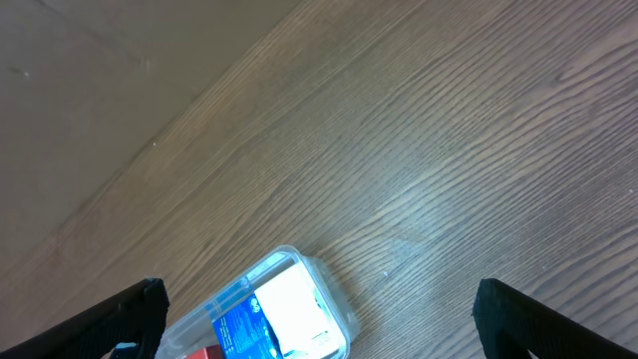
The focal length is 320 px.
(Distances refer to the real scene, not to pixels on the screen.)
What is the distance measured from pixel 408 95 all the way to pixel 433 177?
120 millimetres

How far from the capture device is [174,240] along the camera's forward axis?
549mm

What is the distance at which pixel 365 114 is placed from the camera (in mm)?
462

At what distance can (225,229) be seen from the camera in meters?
0.513

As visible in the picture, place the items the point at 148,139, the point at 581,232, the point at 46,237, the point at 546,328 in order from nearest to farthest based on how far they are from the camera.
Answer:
1. the point at 546,328
2. the point at 581,232
3. the point at 148,139
4. the point at 46,237

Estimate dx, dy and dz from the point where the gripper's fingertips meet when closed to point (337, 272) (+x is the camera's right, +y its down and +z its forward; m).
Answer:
(0.028, 0.090, 0.332)

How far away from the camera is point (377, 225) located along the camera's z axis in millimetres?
420

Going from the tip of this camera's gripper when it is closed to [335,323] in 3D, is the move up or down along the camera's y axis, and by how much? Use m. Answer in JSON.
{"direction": "down", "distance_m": 0.129}

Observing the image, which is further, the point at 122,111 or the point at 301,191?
the point at 122,111

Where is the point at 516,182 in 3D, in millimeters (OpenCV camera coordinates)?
(230, 5, 368)

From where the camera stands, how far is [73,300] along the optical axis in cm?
61.5

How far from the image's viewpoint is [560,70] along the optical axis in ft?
1.234

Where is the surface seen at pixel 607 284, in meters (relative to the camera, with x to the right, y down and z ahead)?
(0.289, 0.105, 0.318)

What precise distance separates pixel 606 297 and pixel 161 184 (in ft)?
2.098

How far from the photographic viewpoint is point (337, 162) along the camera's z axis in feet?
1.518

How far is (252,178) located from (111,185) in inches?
13.30

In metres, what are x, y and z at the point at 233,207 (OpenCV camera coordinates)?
(-0.131, 0.047, 0.516)

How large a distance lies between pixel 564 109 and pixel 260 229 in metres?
0.417

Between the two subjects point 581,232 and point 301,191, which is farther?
point 301,191

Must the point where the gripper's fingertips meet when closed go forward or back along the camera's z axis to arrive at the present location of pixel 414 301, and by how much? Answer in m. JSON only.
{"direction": "forward", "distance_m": 0.288}

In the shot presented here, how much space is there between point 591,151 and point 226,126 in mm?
505

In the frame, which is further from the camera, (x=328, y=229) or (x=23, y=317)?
(x=23, y=317)

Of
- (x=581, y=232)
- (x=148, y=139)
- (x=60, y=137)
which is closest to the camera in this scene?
(x=581, y=232)

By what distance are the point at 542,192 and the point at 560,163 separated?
0.039m

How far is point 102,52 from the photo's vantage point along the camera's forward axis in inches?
17.96

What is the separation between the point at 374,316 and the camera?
0.397m

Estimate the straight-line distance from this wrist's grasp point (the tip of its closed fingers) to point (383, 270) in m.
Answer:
0.331
